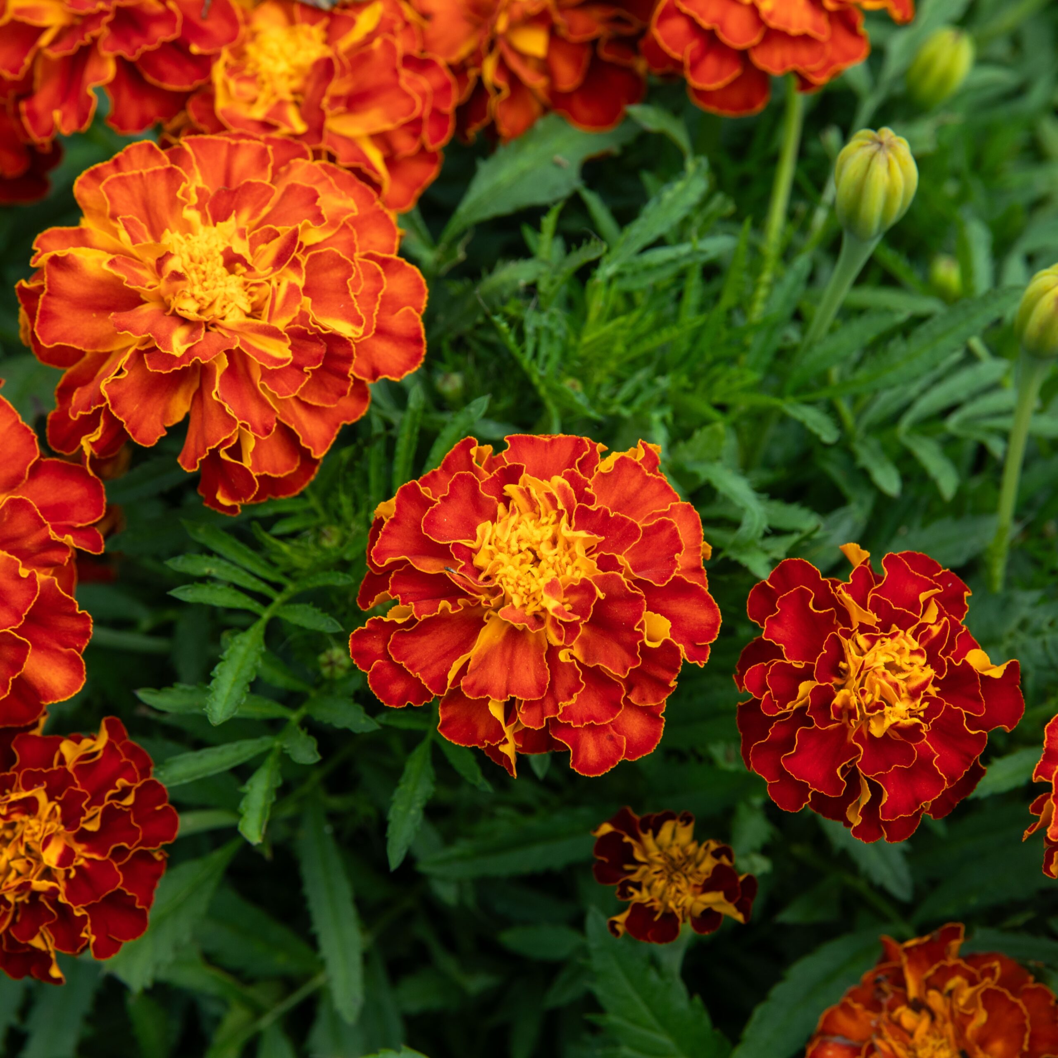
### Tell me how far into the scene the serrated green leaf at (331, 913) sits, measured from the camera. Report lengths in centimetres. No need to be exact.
It's roughly 26cm from the lens.

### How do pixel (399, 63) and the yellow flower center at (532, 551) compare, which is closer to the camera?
Closer: the yellow flower center at (532, 551)

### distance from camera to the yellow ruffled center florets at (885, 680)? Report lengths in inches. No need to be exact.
I'd say 8in.

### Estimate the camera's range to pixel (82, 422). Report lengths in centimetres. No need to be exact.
Around 22cm.

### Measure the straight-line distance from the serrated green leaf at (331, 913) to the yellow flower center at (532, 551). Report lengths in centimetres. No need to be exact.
The distance is about 8cm.

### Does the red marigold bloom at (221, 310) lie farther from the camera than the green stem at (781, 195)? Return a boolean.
false

